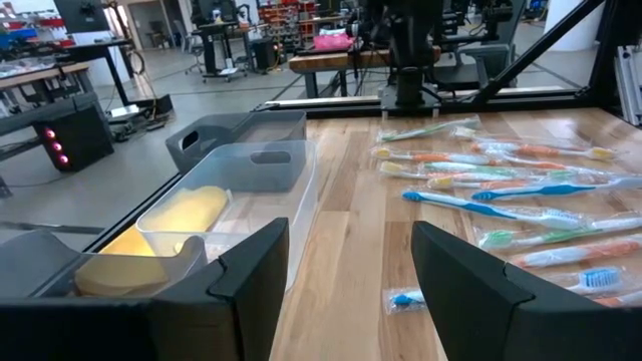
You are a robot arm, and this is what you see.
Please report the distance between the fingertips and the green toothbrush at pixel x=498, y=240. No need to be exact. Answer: roughly 27 cm
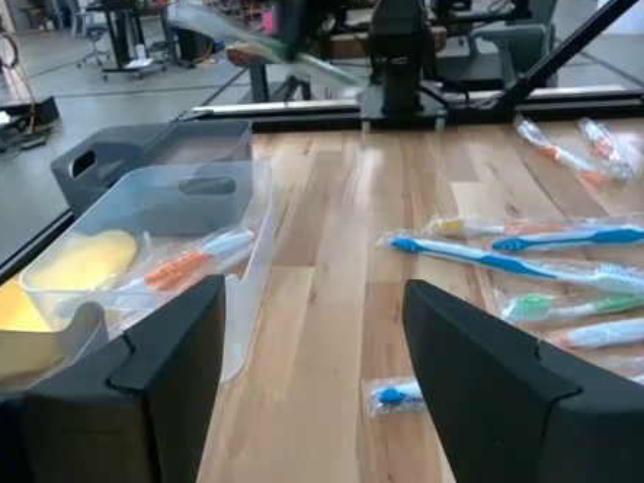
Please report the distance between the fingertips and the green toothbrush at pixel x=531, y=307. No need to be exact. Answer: roughly 27 cm
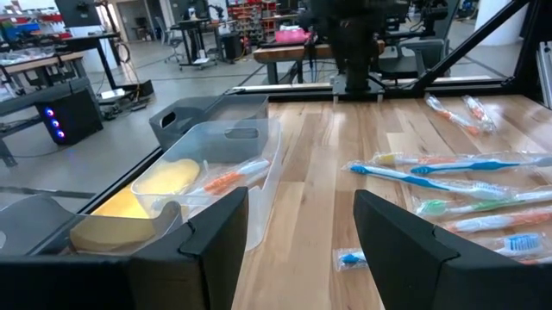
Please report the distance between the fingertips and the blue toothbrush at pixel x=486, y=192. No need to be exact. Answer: roughly 32 cm
